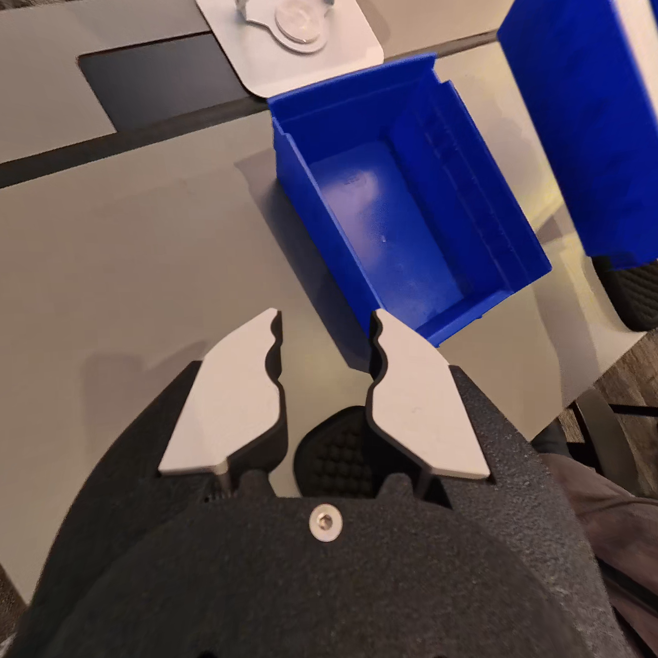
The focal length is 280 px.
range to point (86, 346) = 279 mm.
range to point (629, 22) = 242 mm.
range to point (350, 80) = 281 mm.
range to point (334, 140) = 349 mm.
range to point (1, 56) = 289 mm.
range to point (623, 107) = 229 mm.
